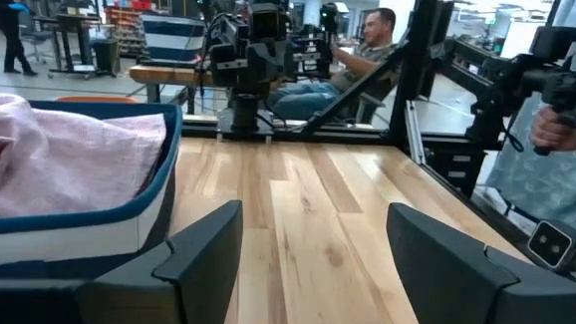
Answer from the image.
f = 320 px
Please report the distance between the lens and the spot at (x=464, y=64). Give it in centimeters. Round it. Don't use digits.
Seventy-one centimetres

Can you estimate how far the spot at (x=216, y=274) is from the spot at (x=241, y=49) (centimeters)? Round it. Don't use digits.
Forty-nine centimetres

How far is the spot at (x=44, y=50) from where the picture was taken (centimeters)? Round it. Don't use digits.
Three hundred fifty-six centimetres

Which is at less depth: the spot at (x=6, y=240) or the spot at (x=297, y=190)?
The spot at (x=6, y=240)

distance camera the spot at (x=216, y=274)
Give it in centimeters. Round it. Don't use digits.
Eight centimetres

